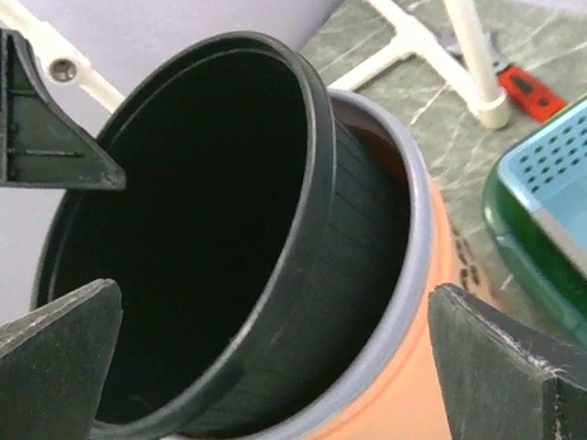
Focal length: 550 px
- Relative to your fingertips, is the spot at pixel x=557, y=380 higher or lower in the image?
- lower
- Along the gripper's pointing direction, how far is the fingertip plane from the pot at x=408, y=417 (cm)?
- 4 cm
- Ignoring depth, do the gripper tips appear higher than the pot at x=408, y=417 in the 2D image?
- yes
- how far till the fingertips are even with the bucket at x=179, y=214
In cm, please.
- 20 cm
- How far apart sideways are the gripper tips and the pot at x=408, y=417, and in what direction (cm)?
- right: 7 cm
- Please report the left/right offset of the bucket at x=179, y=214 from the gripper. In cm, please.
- left: 9 cm
